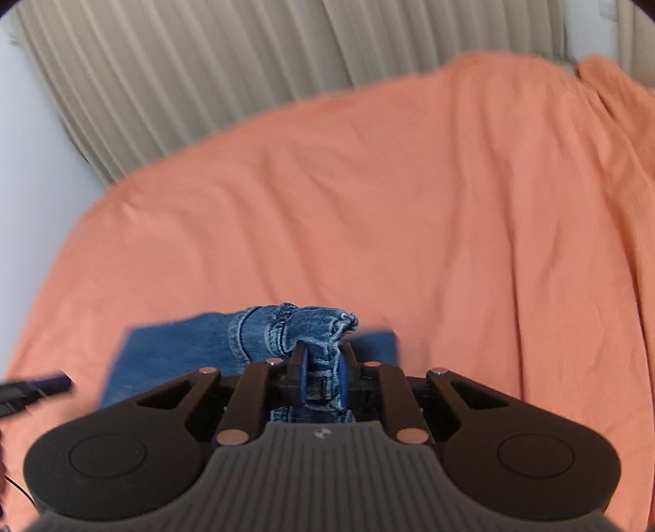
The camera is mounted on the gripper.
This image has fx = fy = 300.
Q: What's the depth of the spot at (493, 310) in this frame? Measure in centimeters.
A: Roughly 24.5 cm
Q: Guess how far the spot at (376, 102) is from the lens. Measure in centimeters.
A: Roughly 55.5 cm
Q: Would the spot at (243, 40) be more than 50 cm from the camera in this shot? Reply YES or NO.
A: YES
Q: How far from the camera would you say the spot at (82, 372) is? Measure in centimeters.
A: Roughly 33.3 cm
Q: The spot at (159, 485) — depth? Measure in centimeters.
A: Roughly 3.8 cm
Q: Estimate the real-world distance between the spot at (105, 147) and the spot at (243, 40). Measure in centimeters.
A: Roughly 85.3 cm
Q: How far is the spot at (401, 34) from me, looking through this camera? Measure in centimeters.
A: Roughly 92.6 cm
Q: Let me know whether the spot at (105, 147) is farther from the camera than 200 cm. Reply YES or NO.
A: NO
